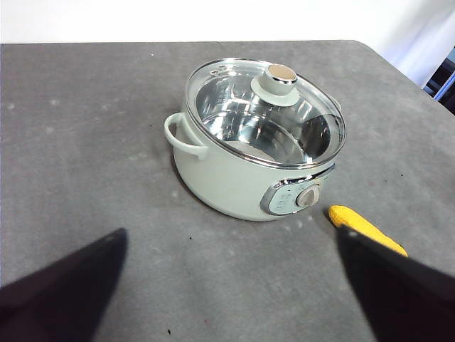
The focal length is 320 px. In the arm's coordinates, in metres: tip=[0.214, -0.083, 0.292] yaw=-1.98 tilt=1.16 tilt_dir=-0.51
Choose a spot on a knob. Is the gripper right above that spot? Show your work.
Knob: at (308, 197)
Where the gripper would land: below the picture
Offset right in the picture ≈ 0.147 m
Offset up in the picture ≈ 0.204 m
Picture right, in the arm's axes = (cos(yaw), sin(yaw)) = (cos(-1.98), sin(-1.98)) = (-0.398, -0.917)
Picture up, in the arm's axes = (-sin(yaw), cos(yaw)) = (0.917, -0.398)
Move = offset right * picture right + offset up * picture up = 0.147 * (-0.398, -0.917) + 0.204 * (0.917, -0.398) = (0.129, -0.216) m
New position = tip + move = (0.214, -0.083) + (0.129, -0.216) = (0.343, -0.299) m
Distance to move = sqrt(0.129^2 + (-0.216)^2) = 0.252 m
Lined up (within 0.02 m)? 0.252 >= 0.02, so no
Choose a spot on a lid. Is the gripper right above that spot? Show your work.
Lid: at (306, 128)
Where the gripper would land: below the picture
Offset right in the picture ≈ 0.170 m
Offset up in the picture ≈ 0.358 m
Picture right, in the arm's axes = (cos(yaw), sin(yaw)) = (cos(-1.98), sin(-1.98)) = (-0.398, -0.917)
Picture up, in the arm's axes = (-sin(yaw), cos(yaw)) = (0.917, -0.398)
Move = offset right * picture right + offset up * picture up = 0.170 * (-0.398, -0.917) + 0.358 * (0.917, -0.398) = (0.261, -0.298) m
New position = tip + move = (0.214, -0.083) + (0.261, -0.298) = (0.475, -0.381) m
Distance to move = sqrt(0.261^2 + (-0.298)^2) = 0.396 m
Lined up (within 0.02 m)? 0.396 >= 0.02, so no
